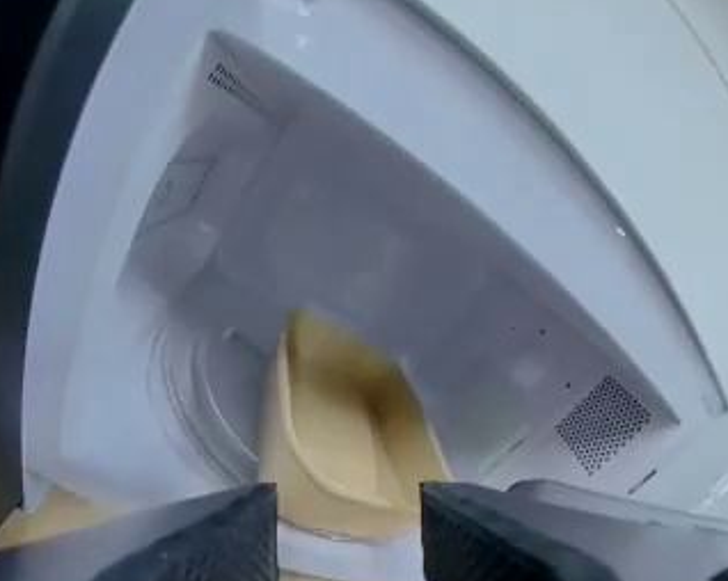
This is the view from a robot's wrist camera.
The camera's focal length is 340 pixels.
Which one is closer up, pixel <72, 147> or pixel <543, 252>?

pixel <72, 147>

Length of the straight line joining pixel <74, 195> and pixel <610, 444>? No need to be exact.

12 inches

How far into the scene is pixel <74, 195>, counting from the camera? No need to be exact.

3 inches

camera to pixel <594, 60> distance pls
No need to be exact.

3 inches

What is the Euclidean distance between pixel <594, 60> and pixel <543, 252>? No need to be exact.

2 inches

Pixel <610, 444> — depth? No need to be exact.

8 inches

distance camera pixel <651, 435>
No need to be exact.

7 inches

